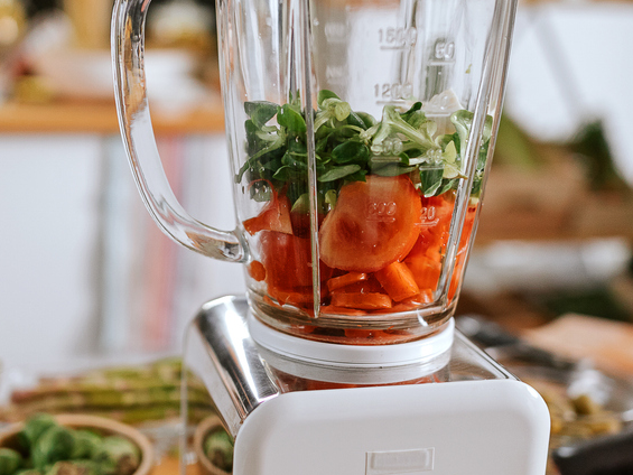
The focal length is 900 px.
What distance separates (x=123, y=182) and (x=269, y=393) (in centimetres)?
159

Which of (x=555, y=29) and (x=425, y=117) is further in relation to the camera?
(x=555, y=29)

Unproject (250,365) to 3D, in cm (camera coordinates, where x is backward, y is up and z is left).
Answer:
(-62, -9, 5)

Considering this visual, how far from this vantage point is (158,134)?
2094 millimetres

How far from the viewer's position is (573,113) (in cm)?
307

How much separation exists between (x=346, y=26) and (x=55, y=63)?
1.68 meters

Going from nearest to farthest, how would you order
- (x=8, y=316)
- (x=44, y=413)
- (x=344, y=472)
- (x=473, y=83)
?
(x=344, y=472)
(x=473, y=83)
(x=44, y=413)
(x=8, y=316)

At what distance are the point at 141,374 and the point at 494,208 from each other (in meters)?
1.36

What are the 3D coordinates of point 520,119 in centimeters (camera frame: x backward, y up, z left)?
(-258, 32, -56)

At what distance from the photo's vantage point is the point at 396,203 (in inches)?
24.4

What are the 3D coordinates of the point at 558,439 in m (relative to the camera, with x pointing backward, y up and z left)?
(-0.95, -0.21, -0.25)

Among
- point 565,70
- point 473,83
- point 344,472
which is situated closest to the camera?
point 344,472

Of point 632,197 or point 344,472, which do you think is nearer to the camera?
point 344,472

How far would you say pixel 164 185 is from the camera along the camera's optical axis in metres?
0.70

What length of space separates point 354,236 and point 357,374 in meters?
0.09

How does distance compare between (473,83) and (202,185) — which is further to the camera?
(202,185)

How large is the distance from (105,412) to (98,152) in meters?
1.23

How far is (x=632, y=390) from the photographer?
3.47 feet

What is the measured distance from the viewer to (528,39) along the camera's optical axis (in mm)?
3030

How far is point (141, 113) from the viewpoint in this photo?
683 millimetres

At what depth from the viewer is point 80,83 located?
2.19 m

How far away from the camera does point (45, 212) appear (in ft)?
6.76

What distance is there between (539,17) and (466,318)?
6.33ft
